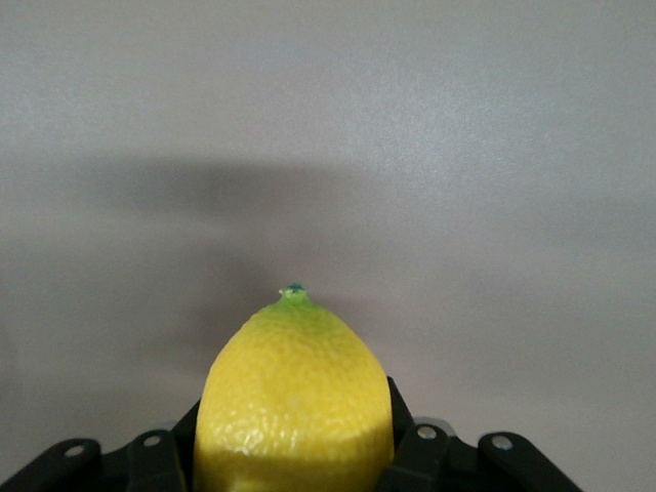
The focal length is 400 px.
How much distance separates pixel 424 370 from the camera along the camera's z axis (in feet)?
0.863

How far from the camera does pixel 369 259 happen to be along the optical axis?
248mm

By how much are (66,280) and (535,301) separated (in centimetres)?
30.2

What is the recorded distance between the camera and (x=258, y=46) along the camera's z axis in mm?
222

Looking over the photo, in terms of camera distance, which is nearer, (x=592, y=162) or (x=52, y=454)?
(x=52, y=454)

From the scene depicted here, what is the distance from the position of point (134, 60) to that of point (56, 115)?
58 millimetres

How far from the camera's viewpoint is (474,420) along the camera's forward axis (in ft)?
0.887

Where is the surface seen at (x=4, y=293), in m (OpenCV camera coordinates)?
(-0.212, 0.030, 0.256)

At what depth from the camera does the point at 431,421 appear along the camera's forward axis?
0.388 feet

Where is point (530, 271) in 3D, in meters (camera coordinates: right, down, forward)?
(0.125, 0.015, 0.248)

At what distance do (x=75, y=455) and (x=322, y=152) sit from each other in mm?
183

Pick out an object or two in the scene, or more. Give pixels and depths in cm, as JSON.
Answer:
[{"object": "lemon", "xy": [295, 395], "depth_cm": 10.6}]

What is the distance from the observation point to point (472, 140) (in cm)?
23.2

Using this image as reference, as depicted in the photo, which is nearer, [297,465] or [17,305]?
[297,465]

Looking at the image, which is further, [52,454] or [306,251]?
[306,251]

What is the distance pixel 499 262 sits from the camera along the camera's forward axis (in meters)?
0.247

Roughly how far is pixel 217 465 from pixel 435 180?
0.621ft

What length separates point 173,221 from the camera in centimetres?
24.4
